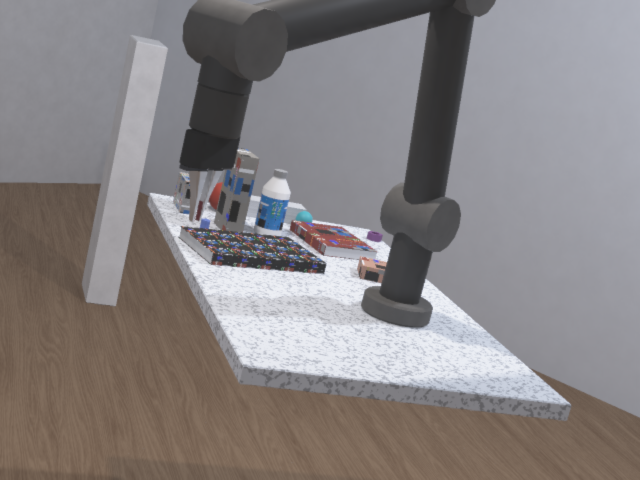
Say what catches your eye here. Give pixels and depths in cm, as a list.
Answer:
- box (182, 193): 240.3 cm

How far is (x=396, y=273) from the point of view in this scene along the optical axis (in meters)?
1.970

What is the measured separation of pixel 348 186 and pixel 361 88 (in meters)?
0.486

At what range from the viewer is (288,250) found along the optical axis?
2205mm

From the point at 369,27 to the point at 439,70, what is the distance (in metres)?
0.224

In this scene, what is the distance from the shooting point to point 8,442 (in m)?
3.043

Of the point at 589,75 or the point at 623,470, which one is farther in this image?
the point at 589,75

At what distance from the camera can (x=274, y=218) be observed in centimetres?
237.6

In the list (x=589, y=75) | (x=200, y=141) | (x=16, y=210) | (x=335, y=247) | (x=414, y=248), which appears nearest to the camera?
(x=200, y=141)

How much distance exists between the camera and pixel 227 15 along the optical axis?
4.795 ft

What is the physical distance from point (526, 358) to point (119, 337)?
6.096ft

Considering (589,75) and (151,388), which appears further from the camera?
(589,75)

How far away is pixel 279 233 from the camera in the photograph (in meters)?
2.399

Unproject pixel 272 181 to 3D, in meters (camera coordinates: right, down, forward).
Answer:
(-0.102, -0.126, 2.374)

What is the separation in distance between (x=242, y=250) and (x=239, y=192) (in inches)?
8.27

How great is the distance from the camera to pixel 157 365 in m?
3.858

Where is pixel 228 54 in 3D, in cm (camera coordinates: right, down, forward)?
(-12.1, -24.4, 145.3)

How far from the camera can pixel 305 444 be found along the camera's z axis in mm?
3501
